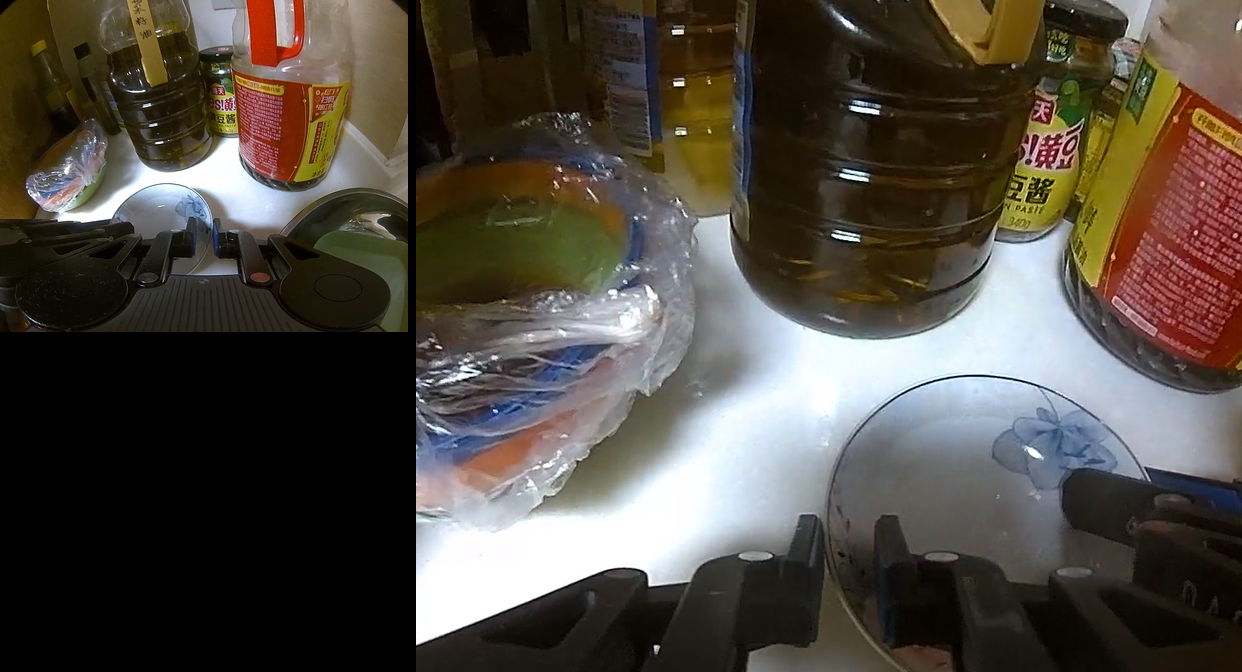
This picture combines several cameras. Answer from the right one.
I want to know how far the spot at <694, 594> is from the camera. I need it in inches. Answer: 3.4 in
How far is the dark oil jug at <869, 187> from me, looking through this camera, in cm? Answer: 20.0 cm
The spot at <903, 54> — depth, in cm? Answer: 16.7 cm
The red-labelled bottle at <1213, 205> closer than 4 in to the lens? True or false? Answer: false
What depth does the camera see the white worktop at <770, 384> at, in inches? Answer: 8.7 in
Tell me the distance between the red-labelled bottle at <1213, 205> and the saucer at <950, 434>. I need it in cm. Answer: 12.3 cm
